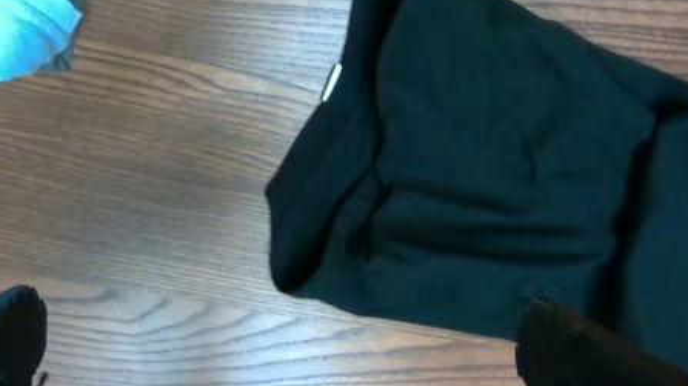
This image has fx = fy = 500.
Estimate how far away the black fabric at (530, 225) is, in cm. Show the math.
True size: about 21.3 cm
Edges: (486, 335), (602, 49)
Size in the image = sqrt((602 - 486)^2 + (335 - 49)^2) = 309 px
Depth = focal length * true size / size in the image = 500 * 21.3 / 309 = 34.5 cm
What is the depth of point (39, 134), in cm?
31.8
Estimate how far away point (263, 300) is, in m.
0.350
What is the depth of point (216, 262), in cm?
34.2
